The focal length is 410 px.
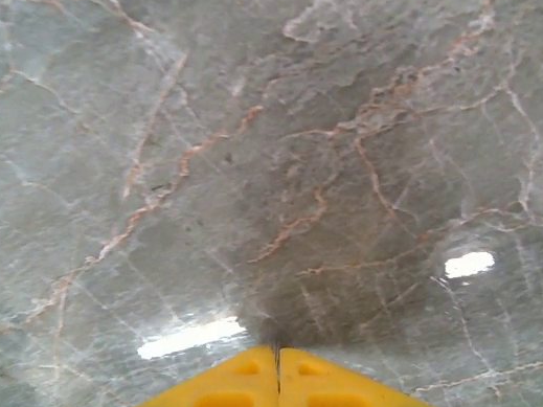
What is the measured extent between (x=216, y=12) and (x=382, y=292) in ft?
0.227

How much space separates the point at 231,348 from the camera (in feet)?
0.340

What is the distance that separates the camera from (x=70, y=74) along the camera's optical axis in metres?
0.089

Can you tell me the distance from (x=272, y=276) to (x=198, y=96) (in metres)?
0.043

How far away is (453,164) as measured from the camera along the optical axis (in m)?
0.082

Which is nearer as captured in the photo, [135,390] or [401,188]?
[401,188]

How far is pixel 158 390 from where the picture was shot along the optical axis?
0.112 meters

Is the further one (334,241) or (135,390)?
(135,390)

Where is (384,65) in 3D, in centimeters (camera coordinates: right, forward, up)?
(2.2, 7.9, 2.7)

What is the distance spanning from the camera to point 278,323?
0.326ft

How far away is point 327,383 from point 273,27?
68mm

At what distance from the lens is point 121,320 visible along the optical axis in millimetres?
107

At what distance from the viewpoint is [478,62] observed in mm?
76

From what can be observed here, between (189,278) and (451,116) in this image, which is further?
(189,278)

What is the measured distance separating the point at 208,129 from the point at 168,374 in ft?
0.220

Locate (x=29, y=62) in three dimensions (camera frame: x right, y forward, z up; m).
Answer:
(-0.052, 0.090, 0.031)

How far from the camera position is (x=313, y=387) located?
71 millimetres

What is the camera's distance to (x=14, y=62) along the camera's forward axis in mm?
91

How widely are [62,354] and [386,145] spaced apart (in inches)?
4.03

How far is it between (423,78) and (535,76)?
0.067 feet

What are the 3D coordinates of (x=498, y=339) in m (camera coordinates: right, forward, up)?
(0.052, 0.091, -0.031)
